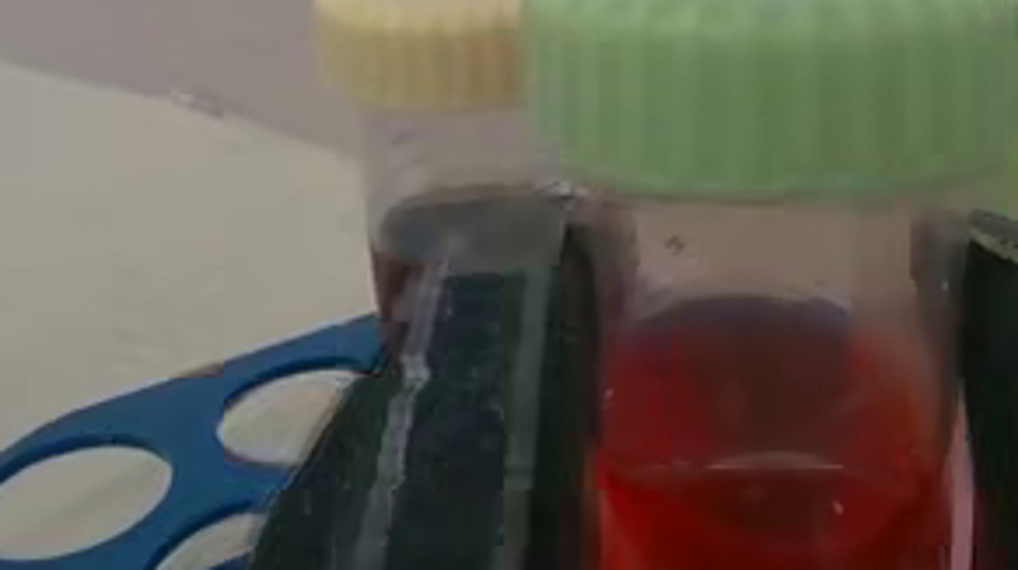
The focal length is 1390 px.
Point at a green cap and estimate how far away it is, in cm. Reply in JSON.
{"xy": [746, 71], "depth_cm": 7.8}
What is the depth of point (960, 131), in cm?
8.1
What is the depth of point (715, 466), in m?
0.091
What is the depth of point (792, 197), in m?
0.079
